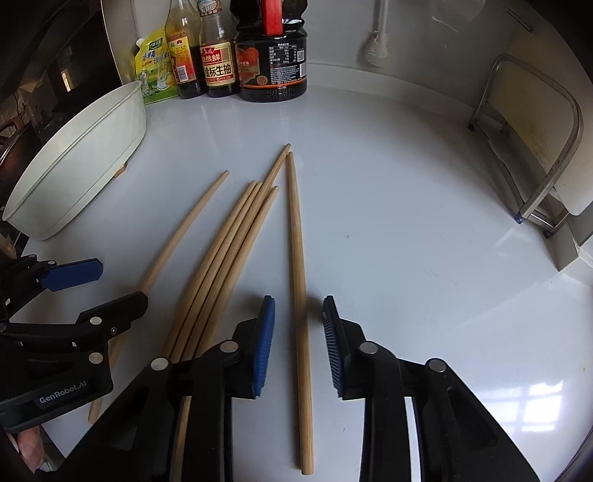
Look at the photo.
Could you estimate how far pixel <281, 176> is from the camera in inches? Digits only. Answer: 7.3
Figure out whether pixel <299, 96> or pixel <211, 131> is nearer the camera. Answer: pixel <211, 131>
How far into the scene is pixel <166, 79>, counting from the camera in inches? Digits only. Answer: 11.6
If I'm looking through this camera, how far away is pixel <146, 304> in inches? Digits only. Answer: 4.9
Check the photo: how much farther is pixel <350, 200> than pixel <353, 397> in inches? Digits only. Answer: 4.1
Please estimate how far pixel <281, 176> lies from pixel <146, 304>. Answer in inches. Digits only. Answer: 5.7
